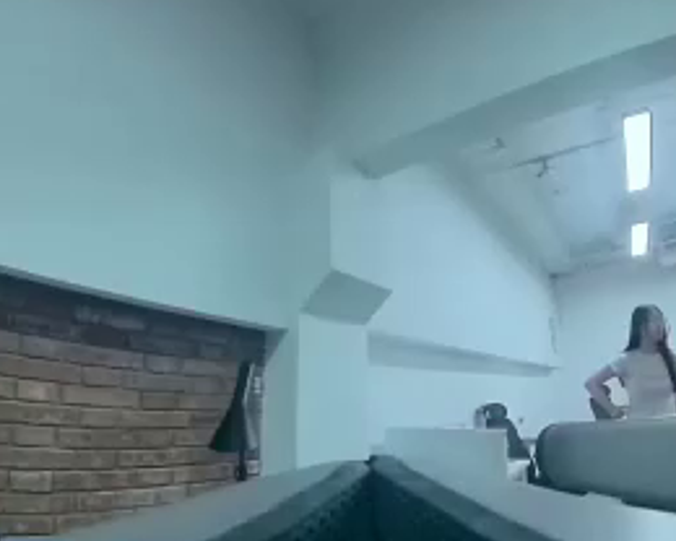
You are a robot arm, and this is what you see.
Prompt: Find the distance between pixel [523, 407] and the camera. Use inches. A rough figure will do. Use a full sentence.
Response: The depth of pixel [523, 407] is 155 in.

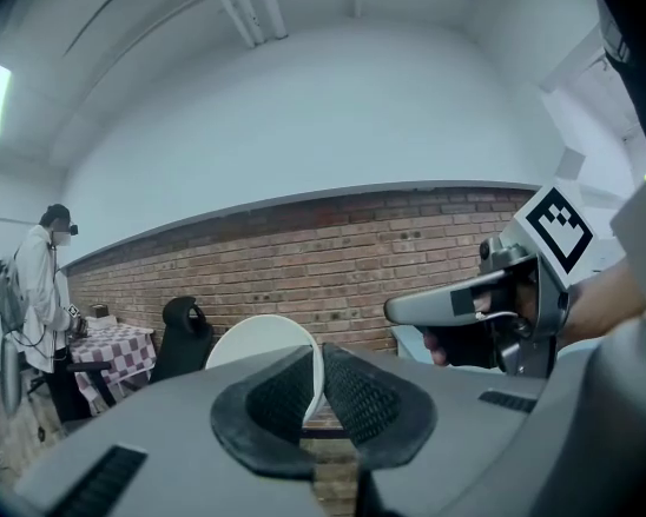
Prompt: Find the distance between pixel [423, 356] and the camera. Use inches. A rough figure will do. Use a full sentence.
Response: The depth of pixel [423, 356] is 21 in.

